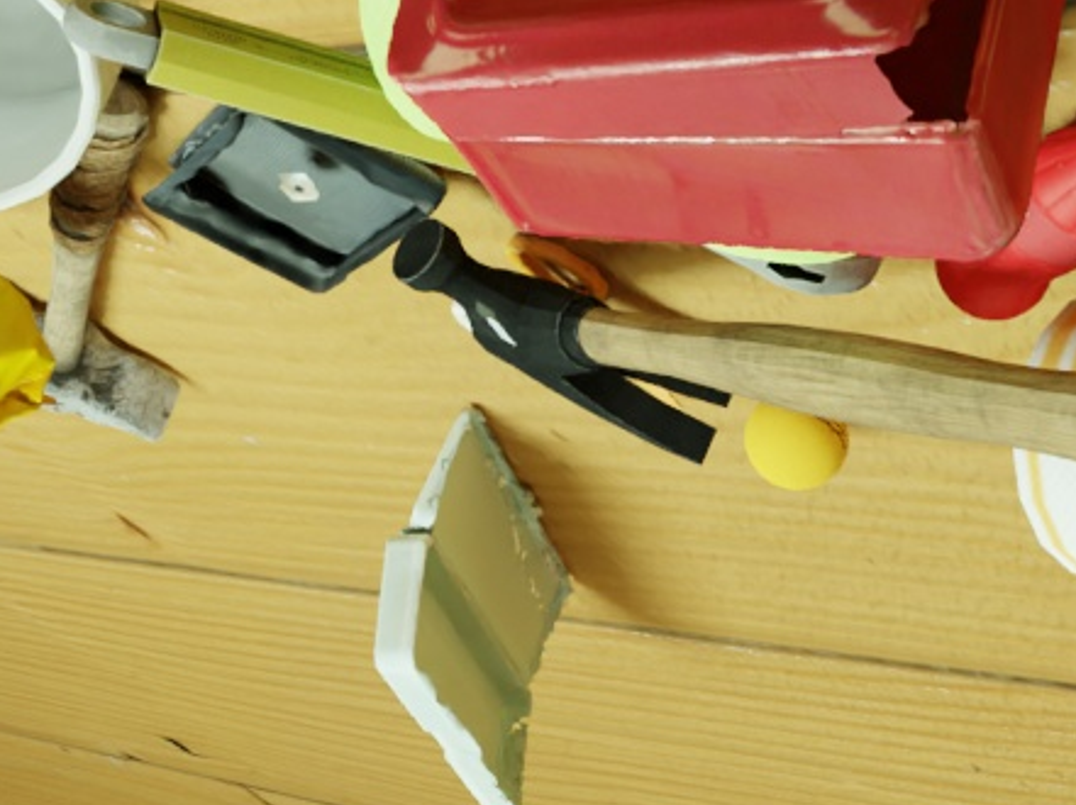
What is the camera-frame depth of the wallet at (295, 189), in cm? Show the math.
Edges: (188, 135), (399, 241)
Real span across the view ≈ 9.3 cm
Span in pixels = √((399 - 188)² + (241 - 135)²) = 236 px
Focal length ≈ 2240 px
Distance = focal length × real span / span in pixels = 2240 × 9.3 / 236 = 88.3 cm
